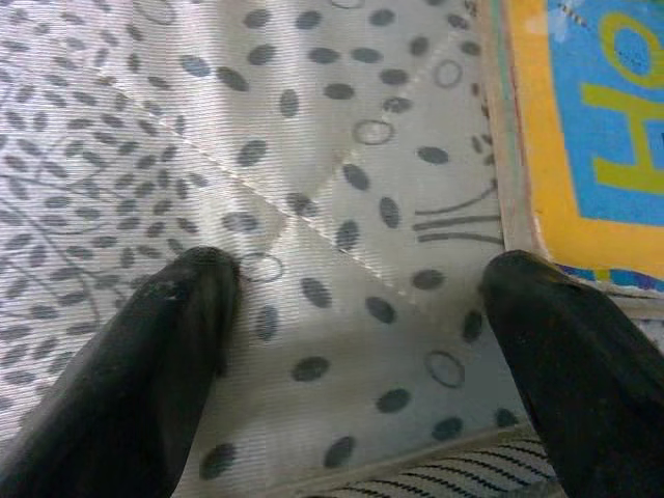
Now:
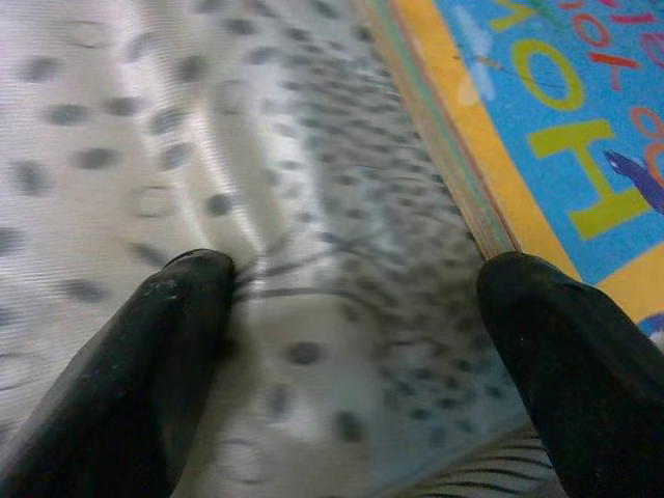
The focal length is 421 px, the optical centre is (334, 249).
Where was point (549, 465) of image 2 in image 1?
on the gripper
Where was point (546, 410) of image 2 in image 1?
on the gripper
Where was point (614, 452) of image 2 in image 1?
on the gripper
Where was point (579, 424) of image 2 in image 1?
on the gripper
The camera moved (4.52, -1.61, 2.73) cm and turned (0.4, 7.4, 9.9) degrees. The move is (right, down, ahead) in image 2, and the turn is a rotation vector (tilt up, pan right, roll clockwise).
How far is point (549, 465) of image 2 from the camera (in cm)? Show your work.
Same point in image 1: it moves with the camera, so can't triangulate
Estimated depth ≈ 9.4 cm
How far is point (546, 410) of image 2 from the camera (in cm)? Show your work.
Same point in image 1: it moves with the camera, so can't triangulate
Estimated depth ≈ 7.3 cm
